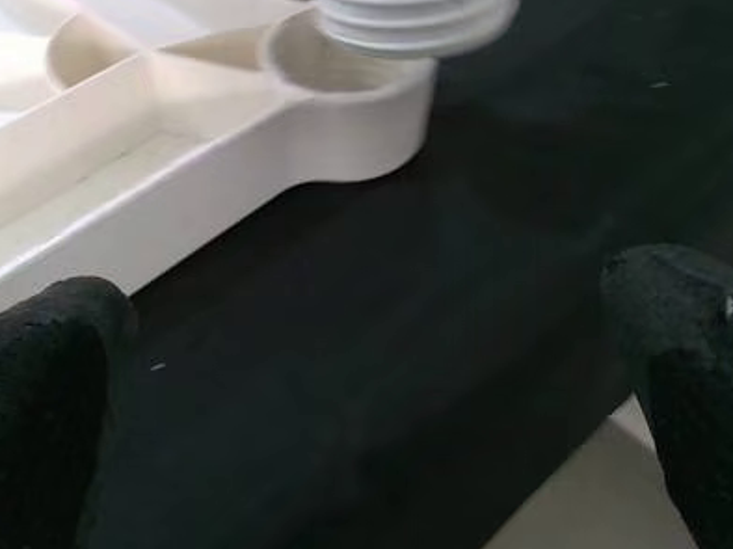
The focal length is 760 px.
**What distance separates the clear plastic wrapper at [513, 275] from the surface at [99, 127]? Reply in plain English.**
I don't see the clear plastic wrapper anywhere in the frame.

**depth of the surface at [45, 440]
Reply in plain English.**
The depth is 7.2 cm.

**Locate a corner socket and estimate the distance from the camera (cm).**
[341, 97], 22.6 cm

